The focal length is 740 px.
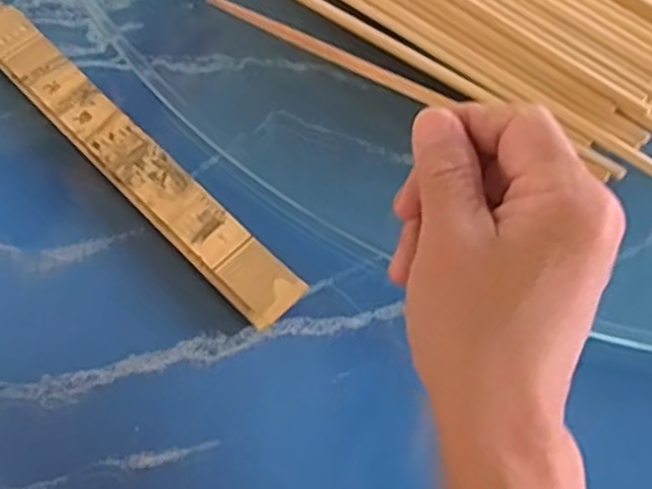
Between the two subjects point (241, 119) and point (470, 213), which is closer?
point (470, 213)

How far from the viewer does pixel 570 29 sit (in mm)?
453

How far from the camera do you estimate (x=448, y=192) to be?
277 millimetres

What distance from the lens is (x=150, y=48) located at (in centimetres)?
46.7

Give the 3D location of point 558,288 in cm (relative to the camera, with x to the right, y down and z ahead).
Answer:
(7.9, 1.5, 26.0)

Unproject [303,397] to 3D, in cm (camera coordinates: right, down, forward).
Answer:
(-1.3, 8.0, 39.0)

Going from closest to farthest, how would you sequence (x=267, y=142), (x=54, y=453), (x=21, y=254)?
(x=54, y=453) < (x=21, y=254) < (x=267, y=142)

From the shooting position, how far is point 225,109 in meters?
0.457

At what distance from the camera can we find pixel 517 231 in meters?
0.266

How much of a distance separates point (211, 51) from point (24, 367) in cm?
22.7

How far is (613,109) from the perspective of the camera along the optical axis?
43.6 centimetres

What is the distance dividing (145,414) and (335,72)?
243mm

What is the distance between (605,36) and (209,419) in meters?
0.318

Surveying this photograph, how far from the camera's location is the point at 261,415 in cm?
38.5

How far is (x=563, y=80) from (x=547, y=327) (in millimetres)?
231

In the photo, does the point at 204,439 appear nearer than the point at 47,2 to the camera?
Yes

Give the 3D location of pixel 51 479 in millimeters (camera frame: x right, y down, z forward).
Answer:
(-137, 117, 360)

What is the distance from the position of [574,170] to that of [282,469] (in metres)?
0.207

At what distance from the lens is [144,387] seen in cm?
38.3

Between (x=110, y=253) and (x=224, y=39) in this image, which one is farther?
(x=224, y=39)

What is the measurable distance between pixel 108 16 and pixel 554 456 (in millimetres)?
378

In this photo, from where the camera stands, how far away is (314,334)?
0.408 meters

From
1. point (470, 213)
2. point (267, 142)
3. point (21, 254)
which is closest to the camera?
point (470, 213)
